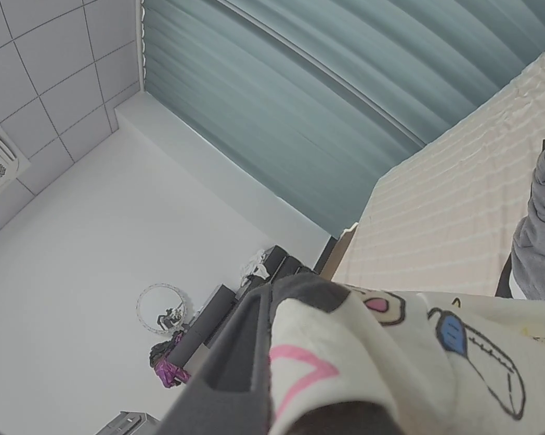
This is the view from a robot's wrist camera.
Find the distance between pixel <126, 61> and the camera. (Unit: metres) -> 2.274 metres.
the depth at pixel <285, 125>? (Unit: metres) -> 2.102 metres.
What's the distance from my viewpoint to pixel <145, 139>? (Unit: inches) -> 110.3 inches.
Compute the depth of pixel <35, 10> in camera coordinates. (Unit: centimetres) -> 106.1 centimetres.
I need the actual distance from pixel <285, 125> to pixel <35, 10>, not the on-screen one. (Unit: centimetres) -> 211.5 centimetres.
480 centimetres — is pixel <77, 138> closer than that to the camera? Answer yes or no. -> Yes.
